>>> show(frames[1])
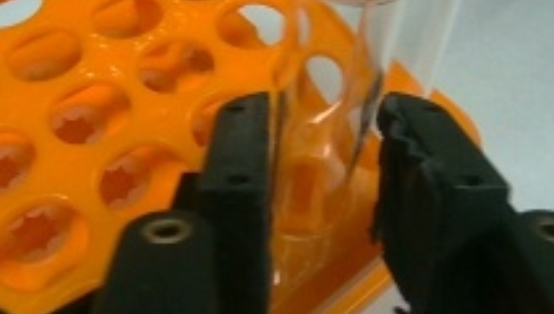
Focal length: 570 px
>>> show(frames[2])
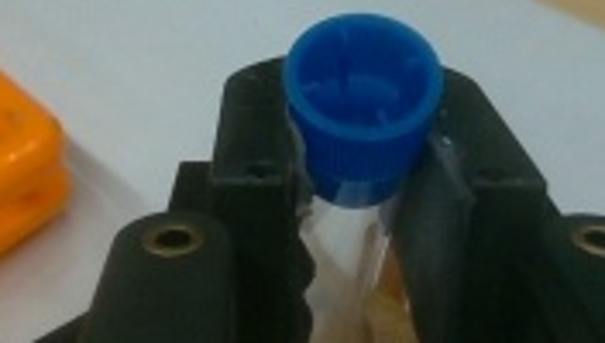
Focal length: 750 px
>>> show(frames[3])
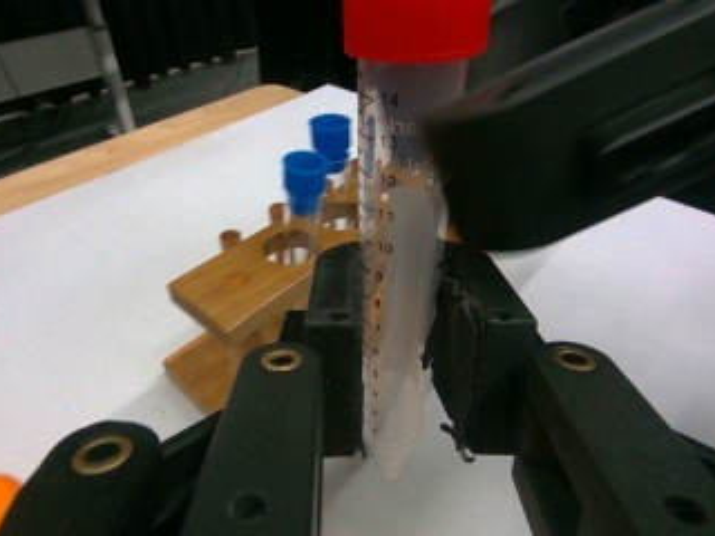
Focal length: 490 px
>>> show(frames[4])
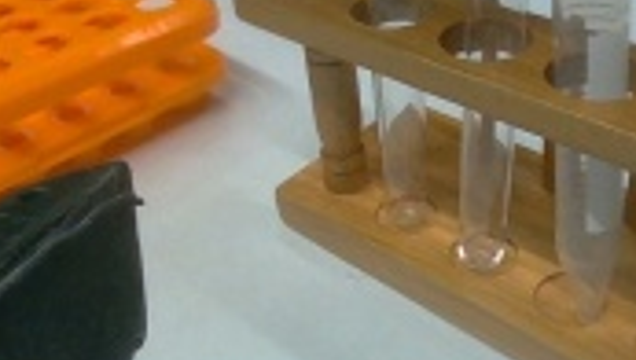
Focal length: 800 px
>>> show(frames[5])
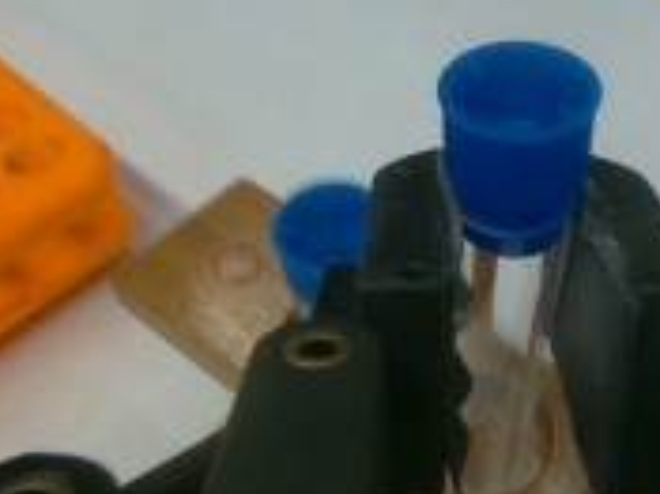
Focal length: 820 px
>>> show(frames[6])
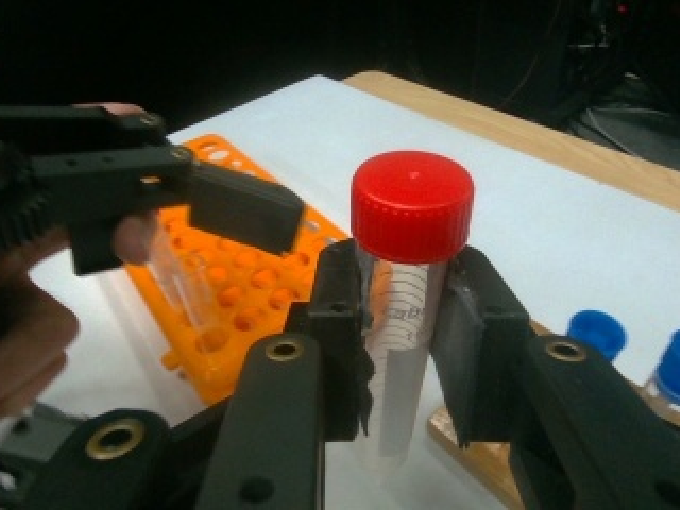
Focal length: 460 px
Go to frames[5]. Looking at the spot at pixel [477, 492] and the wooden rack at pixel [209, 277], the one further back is the wooden rack at pixel [209, 277].
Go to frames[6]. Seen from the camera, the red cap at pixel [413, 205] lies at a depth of 6.5 centimeters.
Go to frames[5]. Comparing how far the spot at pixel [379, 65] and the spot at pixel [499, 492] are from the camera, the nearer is the spot at pixel [499, 492].
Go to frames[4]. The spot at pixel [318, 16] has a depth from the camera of 20.5 centimeters.
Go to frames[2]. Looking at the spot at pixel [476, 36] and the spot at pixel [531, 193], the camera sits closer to the spot at pixel [531, 193].
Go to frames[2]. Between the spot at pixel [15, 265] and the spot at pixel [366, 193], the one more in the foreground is the spot at pixel [366, 193].
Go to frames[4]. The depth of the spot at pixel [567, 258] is 19.3 centimeters.
